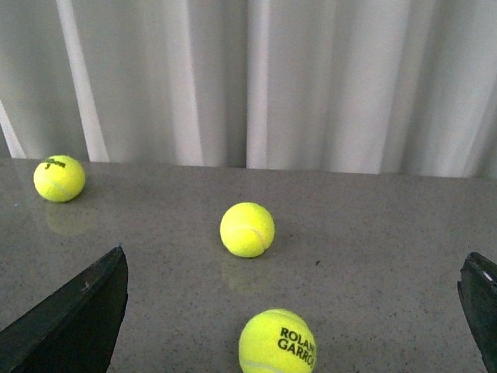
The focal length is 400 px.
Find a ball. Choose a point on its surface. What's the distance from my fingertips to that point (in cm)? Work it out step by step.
Where the fingertips would meet: pixel (285, 261), depth ≈ 10.0 cm
Ball: pixel (277, 346), depth ≈ 32.5 cm
Ahead = object depth − fingertip depth = 32.5 − 10.0 = 22.5 cm
Right of the fingertips ≈ 1.1 cm
Down from the fingertips ≈ 12.1 cm
Straight-line distance = √(ahead² + right² + down²) = √(22.5² + 1.1² + 12.1²) = 25.6 cm
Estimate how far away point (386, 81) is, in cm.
60.2
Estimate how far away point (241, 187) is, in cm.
64.5
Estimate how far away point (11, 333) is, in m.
0.07
